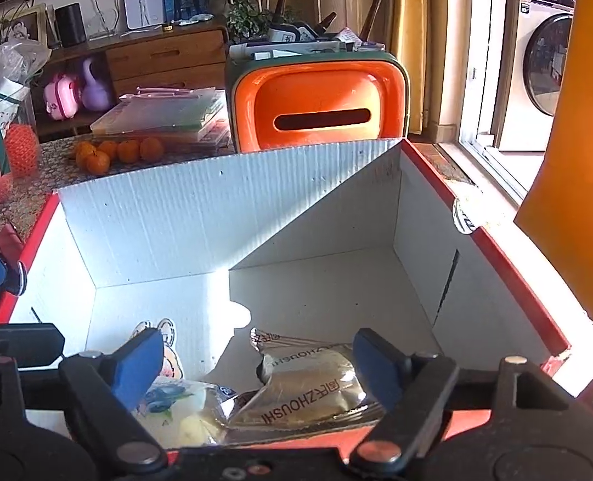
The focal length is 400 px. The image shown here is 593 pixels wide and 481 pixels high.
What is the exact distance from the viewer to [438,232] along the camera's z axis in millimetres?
265

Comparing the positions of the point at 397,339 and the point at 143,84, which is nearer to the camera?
the point at 397,339

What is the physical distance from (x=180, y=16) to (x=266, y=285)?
1.793 metres

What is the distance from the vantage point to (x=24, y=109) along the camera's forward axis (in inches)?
18.27

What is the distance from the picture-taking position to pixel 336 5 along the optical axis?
1.451 m

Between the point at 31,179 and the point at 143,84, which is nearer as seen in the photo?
the point at 31,179

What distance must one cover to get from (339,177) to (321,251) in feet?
0.232

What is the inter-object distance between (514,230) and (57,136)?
183.8 cm

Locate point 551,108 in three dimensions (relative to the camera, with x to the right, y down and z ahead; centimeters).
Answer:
(114.9, -58.1, 150.0)

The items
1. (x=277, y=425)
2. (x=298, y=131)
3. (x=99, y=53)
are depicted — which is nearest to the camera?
(x=277, y=425)

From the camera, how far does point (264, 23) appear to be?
150.3 centimetres

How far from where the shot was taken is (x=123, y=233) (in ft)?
1.002

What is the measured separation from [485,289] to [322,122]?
259 mm

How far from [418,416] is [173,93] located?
0.624 m

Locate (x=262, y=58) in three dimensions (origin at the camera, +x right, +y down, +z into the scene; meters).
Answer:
(-0.031, -0.178, 0.373)

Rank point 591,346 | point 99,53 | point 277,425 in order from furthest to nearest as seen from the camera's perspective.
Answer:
point 99,53 → point 591,346 → point 277,425

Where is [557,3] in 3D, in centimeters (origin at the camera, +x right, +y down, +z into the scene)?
(108.4, -94.8, 119.6)

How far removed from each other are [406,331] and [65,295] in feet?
0.830

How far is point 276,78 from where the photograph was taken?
37.3 cm

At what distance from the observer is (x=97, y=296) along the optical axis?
32.6 cm

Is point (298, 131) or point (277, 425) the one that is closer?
point (277, 425)

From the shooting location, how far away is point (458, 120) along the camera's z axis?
1.528m

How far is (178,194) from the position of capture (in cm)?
29.7
